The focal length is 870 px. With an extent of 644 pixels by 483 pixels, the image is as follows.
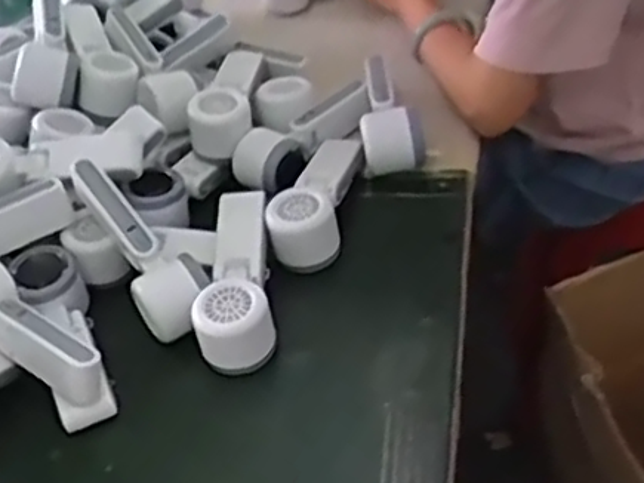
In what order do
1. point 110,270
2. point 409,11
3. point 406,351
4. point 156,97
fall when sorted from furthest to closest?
point 409,11 > point 156,97 > point 110,270 > point 406,351

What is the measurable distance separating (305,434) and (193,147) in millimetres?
329

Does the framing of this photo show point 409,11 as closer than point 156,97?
No

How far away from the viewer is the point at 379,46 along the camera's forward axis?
36.50 inches

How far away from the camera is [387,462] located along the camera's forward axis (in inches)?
23.24

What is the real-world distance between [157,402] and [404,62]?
0.452 meters

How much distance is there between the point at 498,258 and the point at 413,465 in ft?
2.070

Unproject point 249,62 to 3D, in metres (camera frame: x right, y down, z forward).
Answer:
(-0.074, -0.183, 0.894)

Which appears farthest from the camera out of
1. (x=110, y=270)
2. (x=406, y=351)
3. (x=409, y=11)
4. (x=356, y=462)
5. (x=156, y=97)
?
(x=409, y=11)

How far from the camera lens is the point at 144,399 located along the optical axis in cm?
66.8

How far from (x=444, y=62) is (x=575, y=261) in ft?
1.396

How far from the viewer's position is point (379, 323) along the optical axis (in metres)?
0.703

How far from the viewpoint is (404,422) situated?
60.4 cm

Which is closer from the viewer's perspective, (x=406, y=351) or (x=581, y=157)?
(x=406, y=351)

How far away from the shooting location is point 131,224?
0.703 meters

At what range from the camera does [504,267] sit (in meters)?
1.187

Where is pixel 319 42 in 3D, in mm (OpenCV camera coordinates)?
(-3, -230, 1007)

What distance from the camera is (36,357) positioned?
647 millimetres

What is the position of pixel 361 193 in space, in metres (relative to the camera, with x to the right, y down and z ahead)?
(0.038, -0.046, 0.827)

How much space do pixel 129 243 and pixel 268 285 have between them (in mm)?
117

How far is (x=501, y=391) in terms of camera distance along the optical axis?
1403 millimetres

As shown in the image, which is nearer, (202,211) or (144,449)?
(144,449)

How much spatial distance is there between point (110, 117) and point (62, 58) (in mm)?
75
